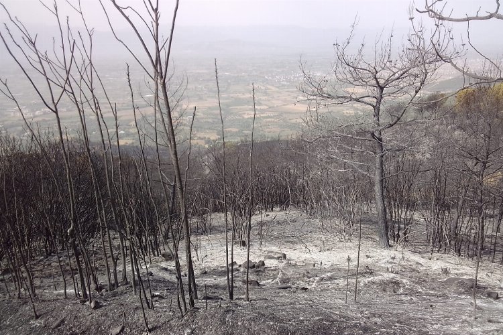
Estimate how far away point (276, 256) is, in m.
5.86
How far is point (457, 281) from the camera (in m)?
4.70
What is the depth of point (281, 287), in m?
4.37
